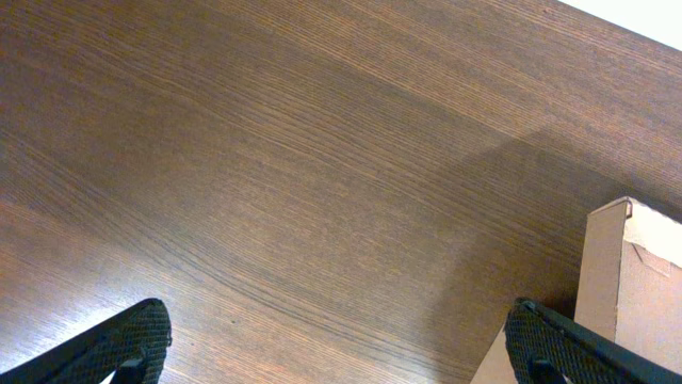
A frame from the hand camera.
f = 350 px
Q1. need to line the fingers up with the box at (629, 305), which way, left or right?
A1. Right.

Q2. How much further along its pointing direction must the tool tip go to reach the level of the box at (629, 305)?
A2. Approx. 5.7 in.

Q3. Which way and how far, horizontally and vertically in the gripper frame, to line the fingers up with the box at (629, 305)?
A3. Right: 9.5 in and down: 5.4 in.

